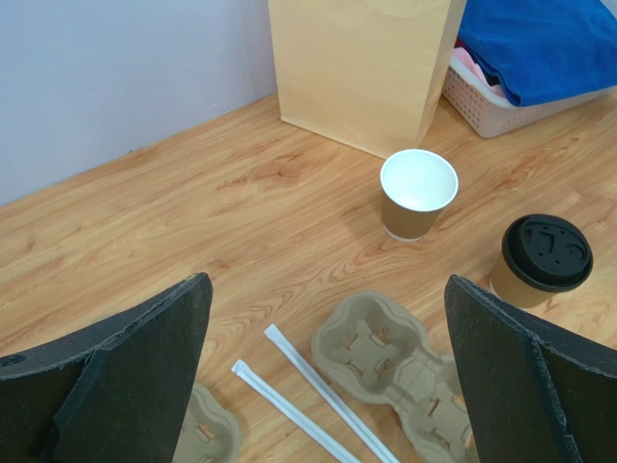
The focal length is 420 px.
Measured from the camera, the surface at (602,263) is 50.5 cm away.
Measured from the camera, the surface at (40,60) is 48.0 cm away.
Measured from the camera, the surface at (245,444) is 41.6 cm away.
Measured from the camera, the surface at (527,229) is 41.5 cm away.
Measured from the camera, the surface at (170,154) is 62.5 cm away.
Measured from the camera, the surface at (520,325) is 9.5 cm away.
